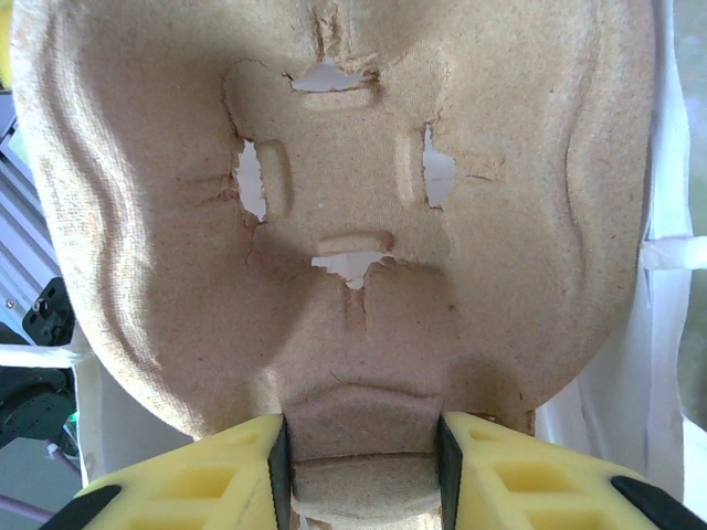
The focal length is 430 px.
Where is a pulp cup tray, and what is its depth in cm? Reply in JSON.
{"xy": [354, 222], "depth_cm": 10.8}
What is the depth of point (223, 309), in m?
0.097
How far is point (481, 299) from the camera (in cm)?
10.0
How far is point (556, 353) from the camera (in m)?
0.089
